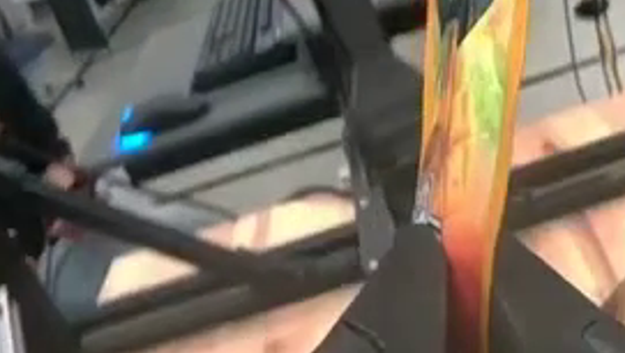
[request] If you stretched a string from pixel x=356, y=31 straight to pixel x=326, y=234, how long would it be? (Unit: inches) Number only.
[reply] 8.6
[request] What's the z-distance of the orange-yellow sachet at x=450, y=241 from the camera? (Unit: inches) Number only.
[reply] 3.8
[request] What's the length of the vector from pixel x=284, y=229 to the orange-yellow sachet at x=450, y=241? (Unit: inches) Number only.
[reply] 27.8
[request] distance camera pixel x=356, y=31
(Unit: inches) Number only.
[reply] 23.5
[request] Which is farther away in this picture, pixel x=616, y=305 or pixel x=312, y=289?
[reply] pixel x=312, y=289
